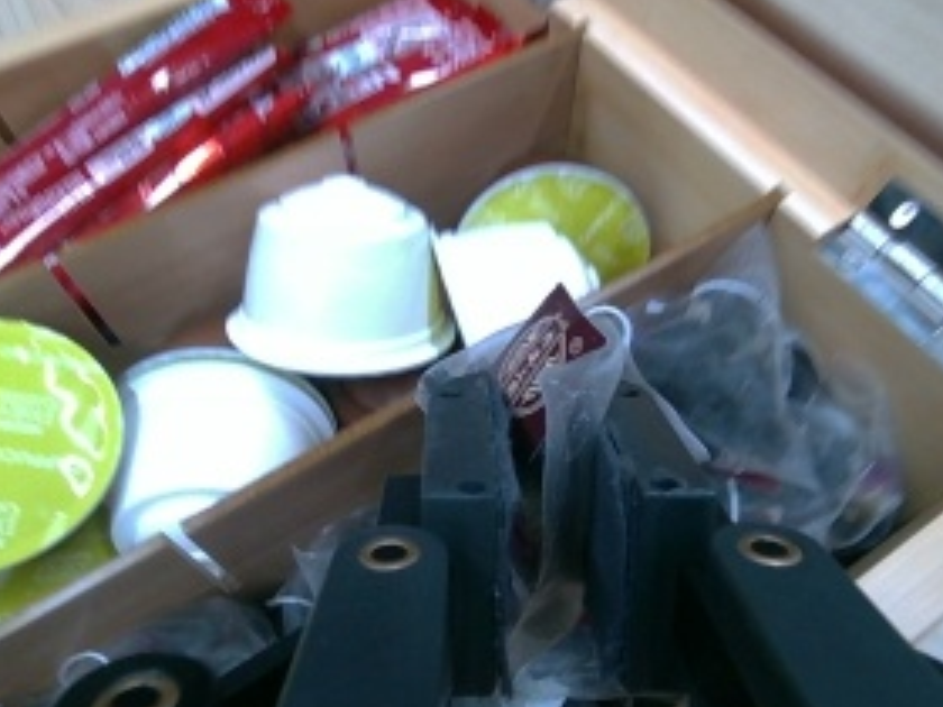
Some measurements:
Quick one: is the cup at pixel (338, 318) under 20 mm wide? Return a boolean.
False
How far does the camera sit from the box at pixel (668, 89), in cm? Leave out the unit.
17.4
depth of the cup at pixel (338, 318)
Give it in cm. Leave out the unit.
15.2
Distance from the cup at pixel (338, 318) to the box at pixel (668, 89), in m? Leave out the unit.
0.096
